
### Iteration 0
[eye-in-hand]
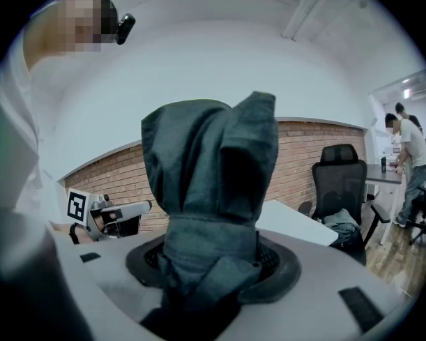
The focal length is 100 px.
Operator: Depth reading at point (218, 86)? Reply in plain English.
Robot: Its depth is about 67.9 cm.

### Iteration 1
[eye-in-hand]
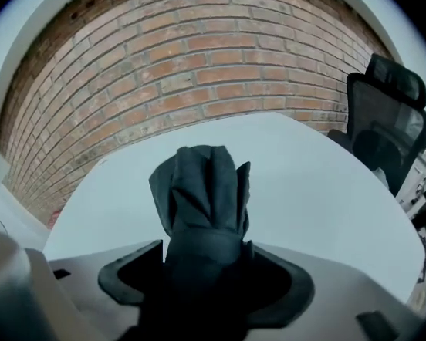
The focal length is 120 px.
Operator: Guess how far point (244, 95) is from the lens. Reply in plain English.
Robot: 39.3 cm or so.
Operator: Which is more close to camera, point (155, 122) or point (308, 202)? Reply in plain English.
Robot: Point (308, 202) is closer to the camera.
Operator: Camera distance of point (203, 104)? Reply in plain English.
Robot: I'd estimate 39.3 cm.
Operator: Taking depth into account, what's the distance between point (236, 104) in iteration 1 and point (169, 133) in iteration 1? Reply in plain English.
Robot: Estimated: 27.2 cm.
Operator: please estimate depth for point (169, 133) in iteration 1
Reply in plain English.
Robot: Roughly 41.4 cm from the viewpoint.
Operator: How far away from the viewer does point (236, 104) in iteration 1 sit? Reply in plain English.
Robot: Depth: 41.0 cm.
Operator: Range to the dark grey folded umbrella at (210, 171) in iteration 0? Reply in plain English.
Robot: It's about 6.4 cm away.
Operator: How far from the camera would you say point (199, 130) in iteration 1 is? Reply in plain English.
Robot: Around 37.5 cm.
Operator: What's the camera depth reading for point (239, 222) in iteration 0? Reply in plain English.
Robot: Looks like 6.3 cm.
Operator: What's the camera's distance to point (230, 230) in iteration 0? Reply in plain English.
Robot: Roughly 6.0 cm.
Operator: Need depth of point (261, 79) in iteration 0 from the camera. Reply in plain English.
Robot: It's 67.7 cm away.
